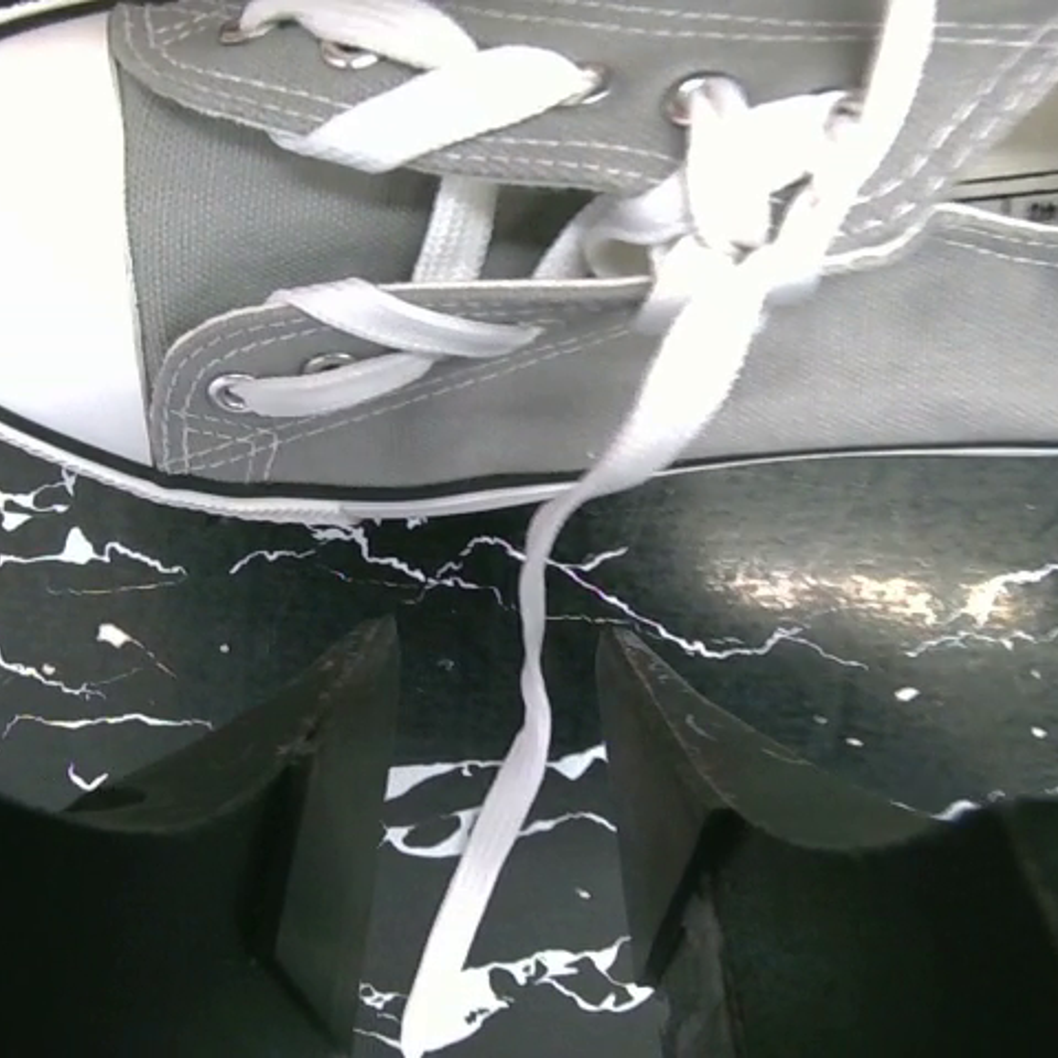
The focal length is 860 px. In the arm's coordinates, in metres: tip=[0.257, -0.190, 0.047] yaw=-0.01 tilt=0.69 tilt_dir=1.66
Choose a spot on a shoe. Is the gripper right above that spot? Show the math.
Shoe: pixel (258, 258)
Going straight down, the gripper lands at: (518, 598)
Gap right in the picture ≈ -0.038 m
Gap up in the picture ≈ 0.064 m
Picture right, in the arm's axes = (cos(yaw), sin(yaw)) = (cos(-0.01), sin(-0.01)) = (1.000, -0.010)
Picture up, in the arm's axes = (-sin(yaw), cos(yaw)) = (0.010, 1.000)
Move = gap right × picture right + gap up × picture up = -0.038 × (1.000, -0.010) + 0.064 × (0.010, 1.000) = (-0.037, 0.064) m
Goal = tip + move = (0.257, -0.190) + (-0.037, 0.064) = (0.220, -0.126) m
Length of the move = √((-0.037)² + 0.064²) = 0.074 m
Lined up (within 0.02 m)? 0.074 ≥ 0.02, so no
